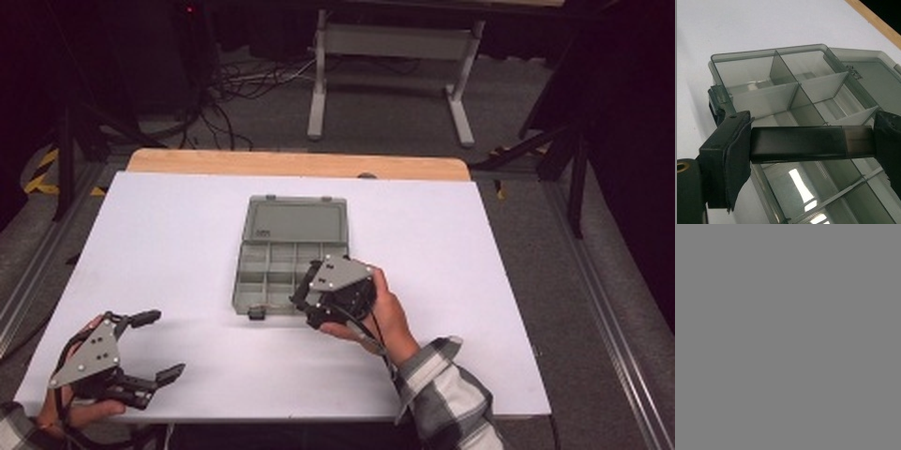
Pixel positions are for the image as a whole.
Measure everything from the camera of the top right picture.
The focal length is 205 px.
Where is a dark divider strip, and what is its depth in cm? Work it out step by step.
Pixel: (810, 143)
Opposite edges: (751, 145), (873, 143)
Size in the image = sqrt((873 - 751)^2 + (145 - 143)^2) = 122 px
Real size ≈ 5.1 cm
Depth = focal length * real size / size in the image = 205 * 5.1 / 122 = 8.6 cm
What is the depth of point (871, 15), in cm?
50.0
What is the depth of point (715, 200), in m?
0.07
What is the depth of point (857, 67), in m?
0.29
